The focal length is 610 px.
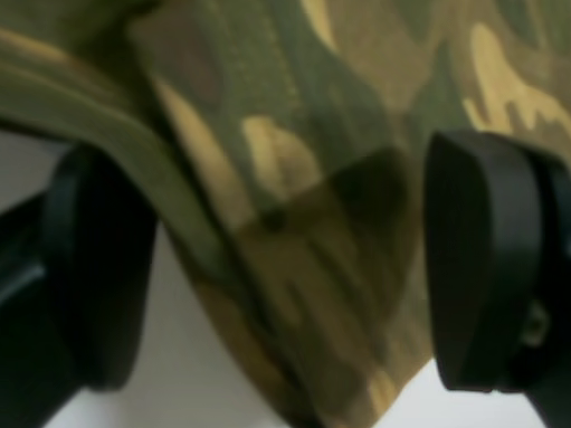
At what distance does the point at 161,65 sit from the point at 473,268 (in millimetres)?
63

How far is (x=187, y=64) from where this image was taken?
0.11 m

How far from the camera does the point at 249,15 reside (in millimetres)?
114

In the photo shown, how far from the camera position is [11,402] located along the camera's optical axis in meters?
0.08

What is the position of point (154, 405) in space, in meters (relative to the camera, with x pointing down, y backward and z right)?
(0.044, -0.143, -0.030)

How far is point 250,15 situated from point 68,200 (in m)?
0.05

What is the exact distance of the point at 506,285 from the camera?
0.249 ft

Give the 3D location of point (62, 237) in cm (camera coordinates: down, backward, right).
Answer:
(0.3, -7.9, -2.8)

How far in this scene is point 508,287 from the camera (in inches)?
2.99

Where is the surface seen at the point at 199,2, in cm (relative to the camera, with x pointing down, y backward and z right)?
(-3.9, -11.4, -1.6)

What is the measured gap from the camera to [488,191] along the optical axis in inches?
2.99

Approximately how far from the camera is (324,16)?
0.387 ft

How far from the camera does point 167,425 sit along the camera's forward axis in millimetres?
145

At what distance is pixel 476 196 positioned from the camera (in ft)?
0.26
